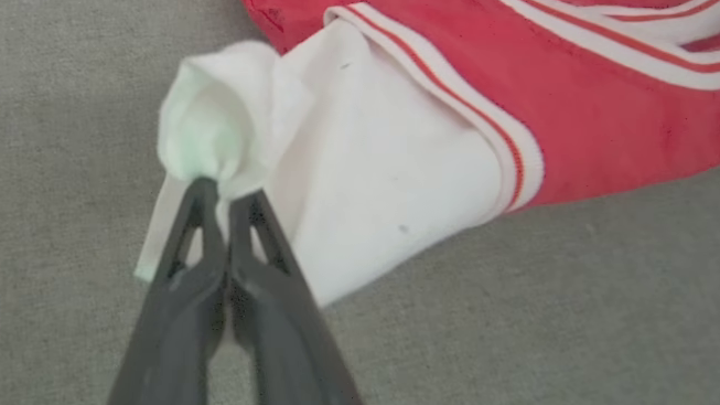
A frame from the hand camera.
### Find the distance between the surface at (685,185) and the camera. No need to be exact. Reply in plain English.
Seen from the camera, the surface at (685,185) lies at a depth of 31 centimetres.

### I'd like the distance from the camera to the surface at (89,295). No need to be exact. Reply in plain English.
Seen from the camera, the surface at (89,295) lies at a depth of 21 centimetres.

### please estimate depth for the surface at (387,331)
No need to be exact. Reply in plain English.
From where the picture was taken, the surface at (387,331) is about 24 centimetres away.

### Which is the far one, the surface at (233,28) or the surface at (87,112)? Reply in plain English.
Checking the surface at (233,28) against the surface at (87,112), the farther from the camera turns out to be the surface at (233,28).

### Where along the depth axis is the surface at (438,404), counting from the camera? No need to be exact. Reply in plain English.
From the look of it, the surface at (438,404) is 24 centimetres from the camera.

